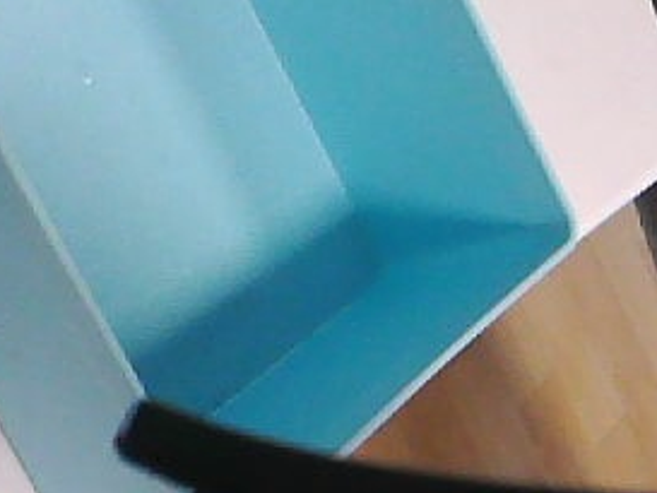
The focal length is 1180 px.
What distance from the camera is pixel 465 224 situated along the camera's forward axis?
1.712 ft

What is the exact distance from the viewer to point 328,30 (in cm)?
52.3

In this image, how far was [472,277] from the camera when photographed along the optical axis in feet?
1.625

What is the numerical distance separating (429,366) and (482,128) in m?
0.114

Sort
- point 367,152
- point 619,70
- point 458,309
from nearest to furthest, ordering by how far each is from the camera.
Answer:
point 458,309
point 367,152
point 619,70

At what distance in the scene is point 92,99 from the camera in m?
0.464

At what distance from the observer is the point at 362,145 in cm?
53.5

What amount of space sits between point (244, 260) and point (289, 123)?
0.069 meters

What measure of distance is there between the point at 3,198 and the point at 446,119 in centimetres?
22.9

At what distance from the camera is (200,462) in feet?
0.539

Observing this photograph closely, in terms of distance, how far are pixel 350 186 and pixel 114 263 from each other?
0.131 meters

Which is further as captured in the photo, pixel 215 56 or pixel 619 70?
pixel 619 70

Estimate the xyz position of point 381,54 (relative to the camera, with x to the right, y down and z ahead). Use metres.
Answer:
(0.022, -0.082, 0.513)

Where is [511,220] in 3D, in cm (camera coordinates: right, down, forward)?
(7.6, -1.1, 51.0)

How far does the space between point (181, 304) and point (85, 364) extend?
135 millimetres

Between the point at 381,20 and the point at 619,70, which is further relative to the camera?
the point at 619,70

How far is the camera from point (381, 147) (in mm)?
531

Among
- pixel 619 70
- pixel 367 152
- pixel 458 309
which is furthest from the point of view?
pixel 619 70

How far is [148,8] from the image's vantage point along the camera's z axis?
1.598 feet

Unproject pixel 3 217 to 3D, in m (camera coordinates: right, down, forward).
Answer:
(-0.095, -0.009, 0.338)

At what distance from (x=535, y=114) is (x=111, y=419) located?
39.1 cm

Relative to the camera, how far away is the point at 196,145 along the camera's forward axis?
1.622 ft
